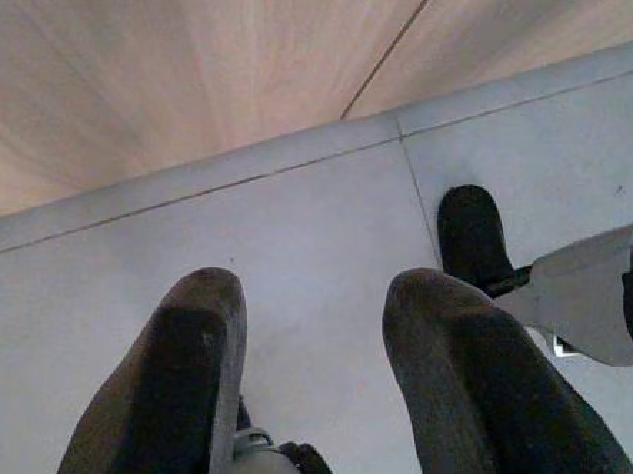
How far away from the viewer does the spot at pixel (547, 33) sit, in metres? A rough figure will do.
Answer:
0.51 m
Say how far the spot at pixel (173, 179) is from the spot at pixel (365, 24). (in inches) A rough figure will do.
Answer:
13 in
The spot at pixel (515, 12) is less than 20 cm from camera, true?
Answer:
no
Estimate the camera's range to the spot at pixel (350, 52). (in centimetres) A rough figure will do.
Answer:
38 cm
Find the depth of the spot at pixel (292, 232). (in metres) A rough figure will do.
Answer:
0.64 m
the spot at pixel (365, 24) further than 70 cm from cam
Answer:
no
